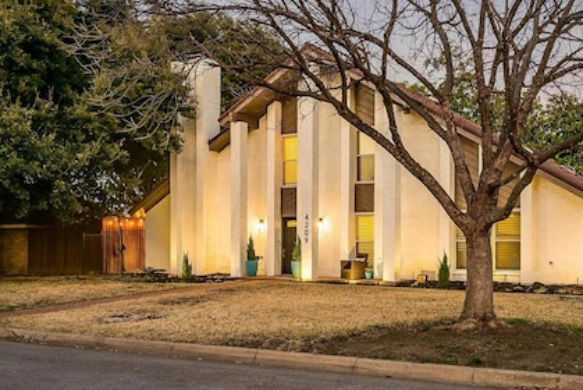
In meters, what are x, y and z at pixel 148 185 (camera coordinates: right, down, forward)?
(-7.91, -0.51, 39.14)

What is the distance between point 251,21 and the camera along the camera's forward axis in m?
11.8

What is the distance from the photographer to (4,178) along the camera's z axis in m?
20.8

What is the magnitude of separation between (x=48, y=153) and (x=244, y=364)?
13400 mm

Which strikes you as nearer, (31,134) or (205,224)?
(31,134)

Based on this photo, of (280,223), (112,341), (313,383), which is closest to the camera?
(313,383)

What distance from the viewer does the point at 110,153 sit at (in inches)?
916

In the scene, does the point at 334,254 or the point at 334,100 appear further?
the point at 334,254

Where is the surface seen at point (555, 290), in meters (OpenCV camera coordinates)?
(7.31, 2.64, 18.94)

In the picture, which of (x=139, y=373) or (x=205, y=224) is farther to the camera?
(x=205, y=224)

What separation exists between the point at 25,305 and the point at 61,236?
1442cm

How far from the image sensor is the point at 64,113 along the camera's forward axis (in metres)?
22.5

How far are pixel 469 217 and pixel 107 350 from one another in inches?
242

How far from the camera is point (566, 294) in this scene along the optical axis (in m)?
18.2

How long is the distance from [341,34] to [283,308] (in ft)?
21.5

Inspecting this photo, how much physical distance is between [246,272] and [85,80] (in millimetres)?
8702

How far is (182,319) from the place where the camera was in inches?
538

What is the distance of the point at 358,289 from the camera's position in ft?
65.7

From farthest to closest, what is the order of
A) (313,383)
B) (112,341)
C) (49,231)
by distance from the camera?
(49,231) → (112,341) → (313,383)

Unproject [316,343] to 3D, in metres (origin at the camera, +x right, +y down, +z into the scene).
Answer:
(0.39, 2.26, 10.66)

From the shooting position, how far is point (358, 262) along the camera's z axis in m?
22.1

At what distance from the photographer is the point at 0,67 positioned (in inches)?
842

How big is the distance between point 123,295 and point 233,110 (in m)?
8.26
